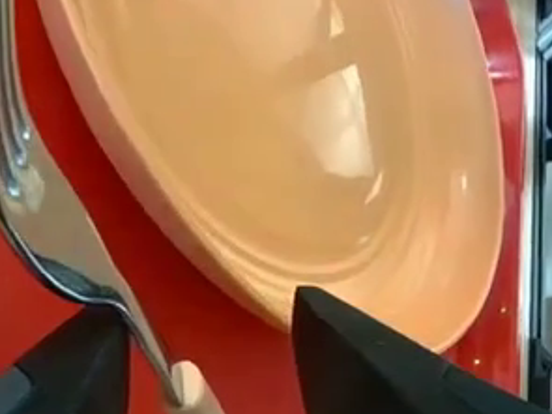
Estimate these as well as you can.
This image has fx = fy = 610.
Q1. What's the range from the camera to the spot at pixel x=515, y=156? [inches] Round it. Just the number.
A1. 15

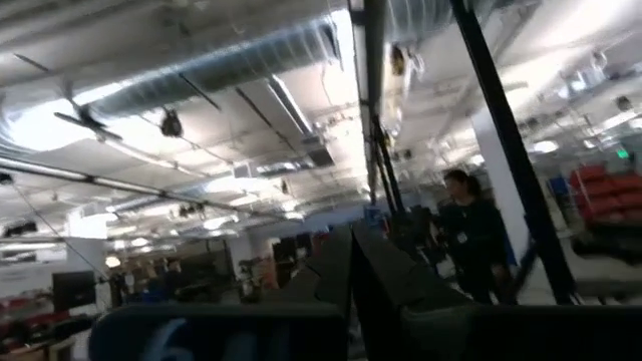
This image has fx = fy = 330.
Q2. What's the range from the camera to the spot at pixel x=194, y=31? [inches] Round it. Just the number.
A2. 88

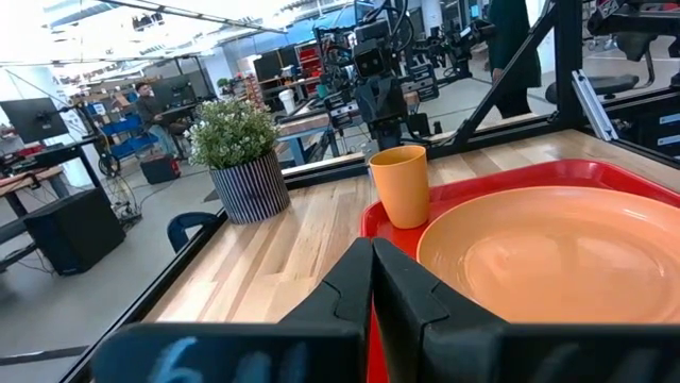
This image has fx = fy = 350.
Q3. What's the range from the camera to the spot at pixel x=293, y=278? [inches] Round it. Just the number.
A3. 18

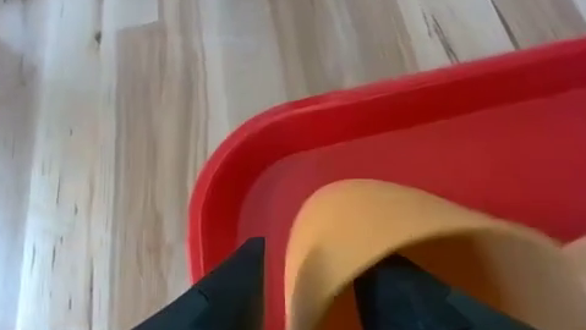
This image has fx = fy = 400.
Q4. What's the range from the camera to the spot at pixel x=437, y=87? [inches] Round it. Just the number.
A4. 8

